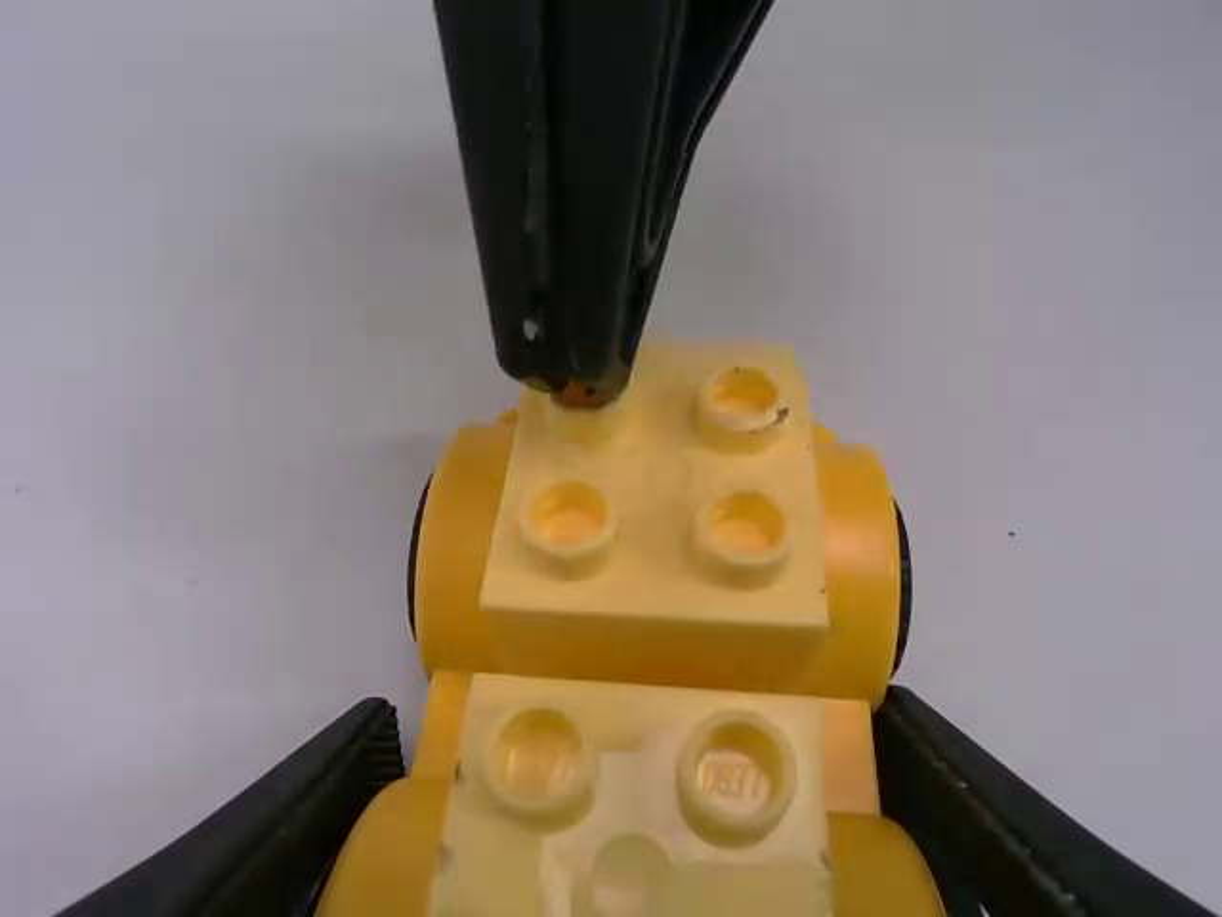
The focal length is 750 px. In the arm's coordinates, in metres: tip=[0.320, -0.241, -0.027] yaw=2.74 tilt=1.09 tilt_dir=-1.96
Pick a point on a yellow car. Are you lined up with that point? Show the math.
Yellow car: at (652, 619)
Spot straight below the gripper: (631, 736)
Gap right in the picture ≈ 0.003 m
Gap up in the picture ≈ 0.001 m
Picture right, in the arm's axes = (cos(yaw), sin(yaw)) = (cos(2.74), sin(2.74)) = (-0.920, 0.391)
Picture up, in the arm's axes = (-sin(yaw), cos(yaw)) = (-0.391, -0.920)
Move = gap right × picture right + gap up × picture up = 0.003 × (-0.920, 0.391) + 0.001 × (-0.391, -0.920) = (-0.003, 0.000) m
Target = tip + move = (0.320, -0.241) + (-0.003, 0.000) = (0.317, -0.241) m
Length of the move = √((-0.003)² + 0.000²) = 0.003 m
Lined up (within 0.02 m)? 0.003 < 0.02, so yes
